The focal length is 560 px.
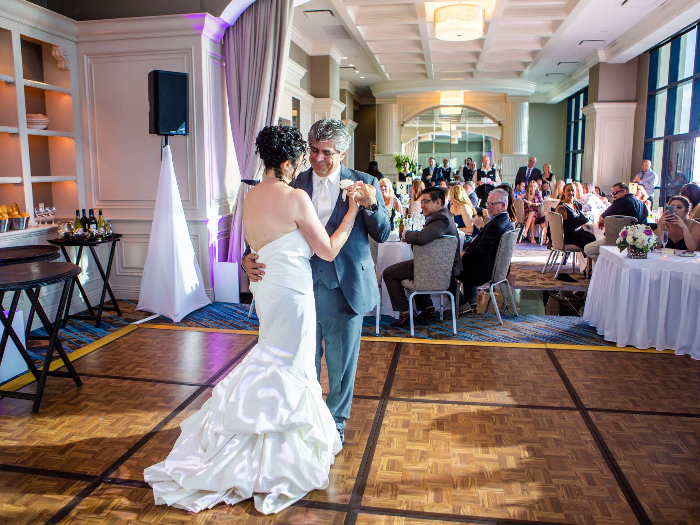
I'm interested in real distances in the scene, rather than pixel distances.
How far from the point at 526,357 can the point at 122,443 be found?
2.97m

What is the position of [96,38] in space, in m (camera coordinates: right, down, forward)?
(-2.63, -2.33, 5.84)

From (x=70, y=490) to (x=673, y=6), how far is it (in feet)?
32.1

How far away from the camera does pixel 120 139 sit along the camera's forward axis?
236 inches

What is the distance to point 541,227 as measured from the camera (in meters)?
11.4

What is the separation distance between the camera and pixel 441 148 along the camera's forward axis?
24635 mm

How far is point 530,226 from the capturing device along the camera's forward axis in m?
11.7

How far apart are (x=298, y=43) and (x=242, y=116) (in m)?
4.58

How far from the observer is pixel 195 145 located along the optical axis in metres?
5.89

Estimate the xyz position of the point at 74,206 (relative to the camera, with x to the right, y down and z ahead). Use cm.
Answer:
(-296, -60, 605)

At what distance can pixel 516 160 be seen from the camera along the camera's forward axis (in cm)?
1722

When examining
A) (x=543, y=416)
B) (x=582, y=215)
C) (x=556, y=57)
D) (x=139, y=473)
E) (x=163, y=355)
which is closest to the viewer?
(x=139, y=473)

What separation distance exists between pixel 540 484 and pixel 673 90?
1010 cm

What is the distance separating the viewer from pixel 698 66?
30.5 feet

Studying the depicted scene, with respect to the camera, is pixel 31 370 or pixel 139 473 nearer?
pixel 139 473

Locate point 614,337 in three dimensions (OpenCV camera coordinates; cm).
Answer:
(224, 64, 478)

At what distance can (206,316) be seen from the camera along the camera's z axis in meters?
5.56

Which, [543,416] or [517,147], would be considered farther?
[517,147]

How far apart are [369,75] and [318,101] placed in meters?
4.49

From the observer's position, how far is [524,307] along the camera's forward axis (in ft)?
19.9

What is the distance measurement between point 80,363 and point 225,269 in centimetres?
211

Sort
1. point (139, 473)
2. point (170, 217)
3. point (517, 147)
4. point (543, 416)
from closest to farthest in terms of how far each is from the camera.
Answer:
1. point (139, 473)
2. point (543, 416)
3. point (170, 217)
4. point (517, 147)

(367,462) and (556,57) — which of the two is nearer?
(367,462)
